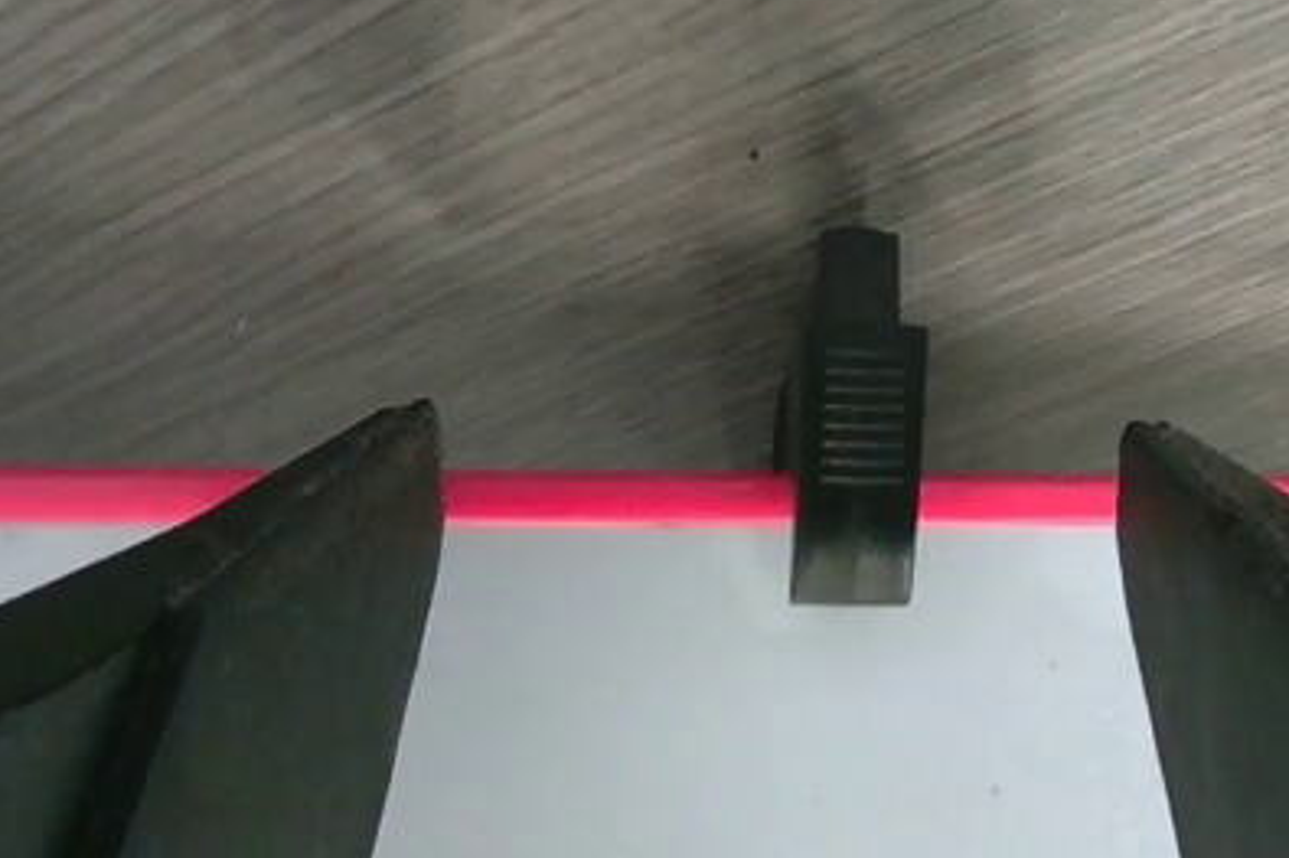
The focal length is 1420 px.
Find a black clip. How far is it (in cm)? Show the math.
Pixel: (856, 461)
Opposite edges: (842, 606), (863, 225)
Apparent size = √((863 − 842)² + (606 − 225)²) = 382 px
Actual size ≈ 4.2 cm
Distance = focal length × actual size / apparent size = 1420 × 4.2 / 382 = 15.6 cm
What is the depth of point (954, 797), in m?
0.173
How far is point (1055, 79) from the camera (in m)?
0.156
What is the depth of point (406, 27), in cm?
14.5
